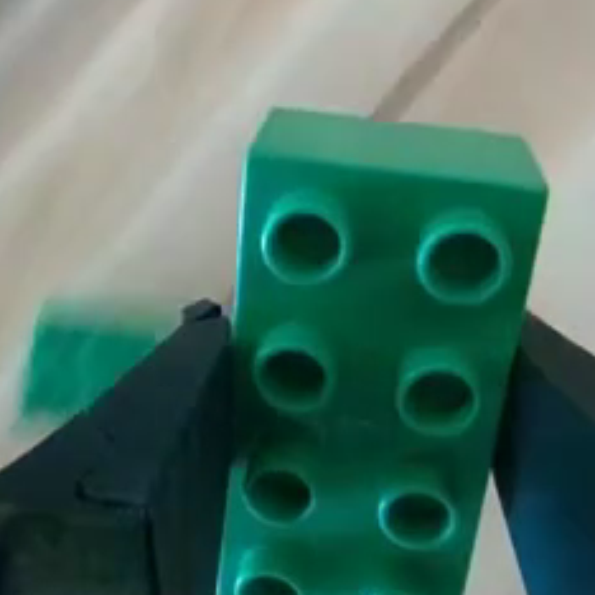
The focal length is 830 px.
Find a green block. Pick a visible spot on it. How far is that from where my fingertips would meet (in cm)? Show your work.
Where the fingertips would meet: at (360, 345), depth ≈ 11.0 cm
Green block: at (392, 207), depth ≈ 8.3 cm
Ahead = object depth - fingertip depth = 8.3 - 11.0 = -2.7 cm
Right of the fingertips ≈ 0.1 cm
Down from the fingertips ≈ -1.8 cm
Distance = √(ahead² + right² + down²) = √((-2.7)² + 0.1² + (-1.8)²) = 3.2 cm
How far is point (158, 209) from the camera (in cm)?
23.2
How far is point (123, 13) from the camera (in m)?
0.244
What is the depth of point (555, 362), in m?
0.088
